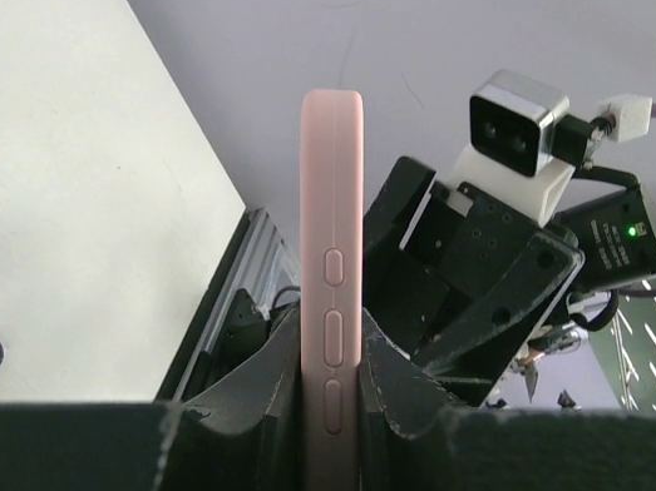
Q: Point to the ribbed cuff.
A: Not in view
Q: In this image, which is closer: the point at column 78, row 351 or the case?
A: case
Q: What distance is the point at column 38, row 397 from the camera at? (Unit: cm) Leave out the unit.
A: 36.8
